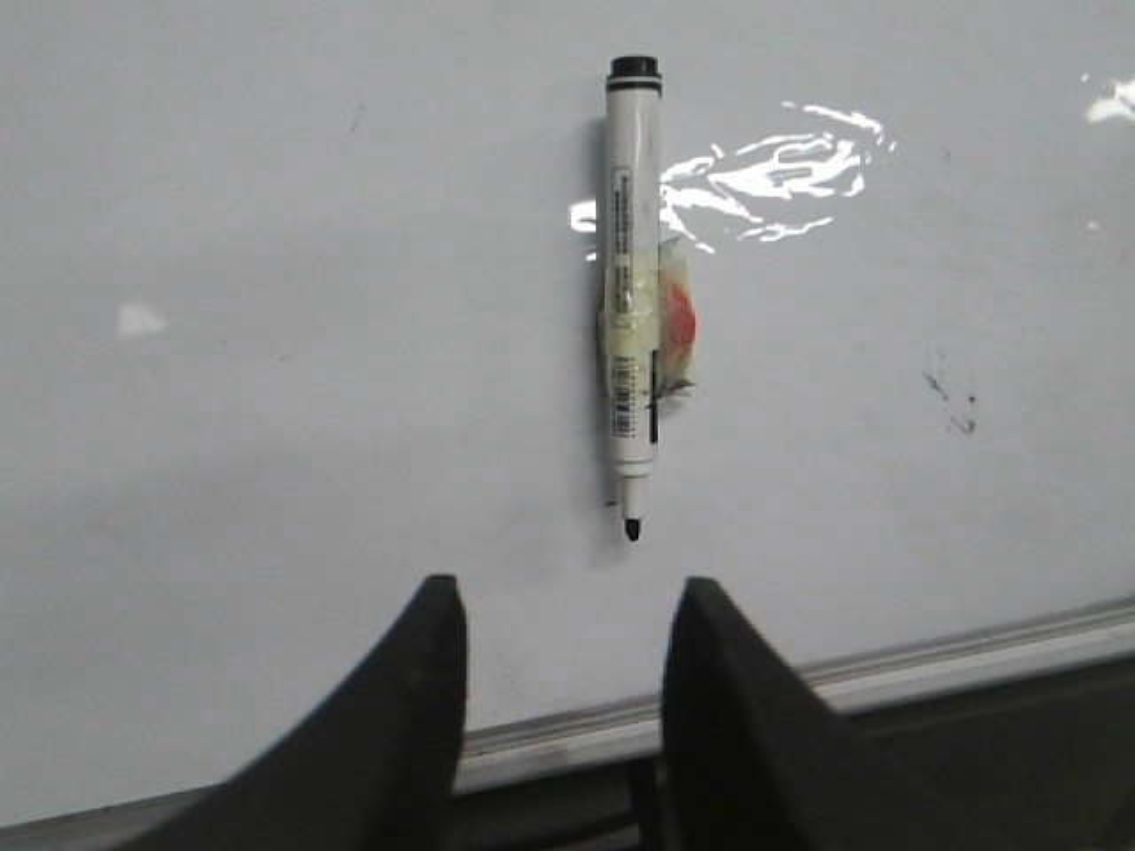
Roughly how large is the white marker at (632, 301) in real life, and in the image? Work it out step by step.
True span ≈ 13.9 cm
Edges: (632, 57), (632, 539)
Span in the image = 539 - 57 = 482 px
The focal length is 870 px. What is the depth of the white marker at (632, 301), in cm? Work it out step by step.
Depth = focal length · true span / span in the image = 870 · 13.9 / 482 = 25.1 cm
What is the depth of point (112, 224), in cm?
25.8
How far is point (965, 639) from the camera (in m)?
0.298
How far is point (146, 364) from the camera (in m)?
0.266
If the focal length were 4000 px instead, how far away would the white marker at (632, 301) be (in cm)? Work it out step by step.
Depth = focal length · true span / span in the image = 4000 · 13.9 / 482 = 115.4 cm
